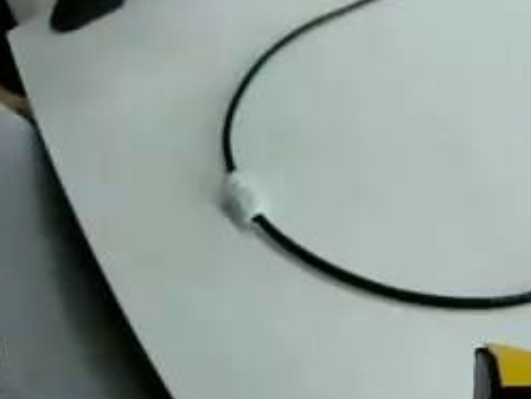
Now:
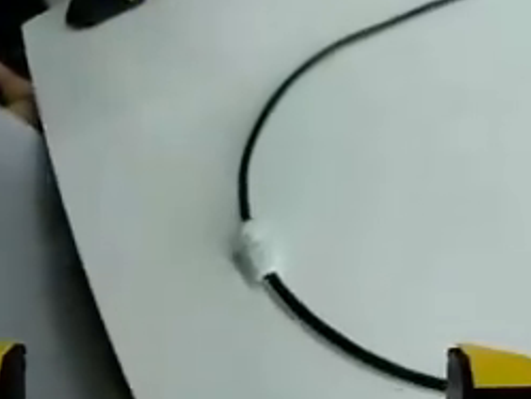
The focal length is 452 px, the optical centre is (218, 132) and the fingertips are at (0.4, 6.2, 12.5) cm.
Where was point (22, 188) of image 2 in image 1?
[20, 177]
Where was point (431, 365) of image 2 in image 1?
[414, 284]
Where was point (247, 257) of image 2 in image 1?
[235, 203]
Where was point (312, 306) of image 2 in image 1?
[298, 240]
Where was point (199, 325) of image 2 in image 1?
[194, 267]
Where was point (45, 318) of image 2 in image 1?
[54, 297]
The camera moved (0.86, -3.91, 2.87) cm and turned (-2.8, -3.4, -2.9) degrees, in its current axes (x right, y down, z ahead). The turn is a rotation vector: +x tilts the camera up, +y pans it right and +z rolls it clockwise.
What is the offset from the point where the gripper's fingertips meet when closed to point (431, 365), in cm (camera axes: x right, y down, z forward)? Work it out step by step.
Match in image 1: (414, 284)
Lens distortion: too large to triangulate
Estimated depth ≈ 18.5 cm
Right of the camera ≈ 10.6 cm
Down from the camera ≈ 11.6 cm
From the fingertips = (right, down, depth) − fingertips = (10.6, 11.6, 18.5) − (0.4, 6.2, 12.5) = (10.2, 5.4, 6.0) cm
If I closed now, would that point be between the fingertips? no
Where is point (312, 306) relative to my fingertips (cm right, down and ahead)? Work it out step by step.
Match in image 1: (298, 240)
Lens distortion: too large to triangulate
Estimated depth ≈ 22.4 cm
Right of the camera ≈ 5.0 cm
Down from the camera ≈ 9.2 cm
From the fingertips = (right, down, depth) − fingertips = (5.0, 9.2, 22.4) − (0.4, 6.2, 12.5) = (4.6, 3.0, 9.9) cm
If I closed now, would that point be between the fingertips? no
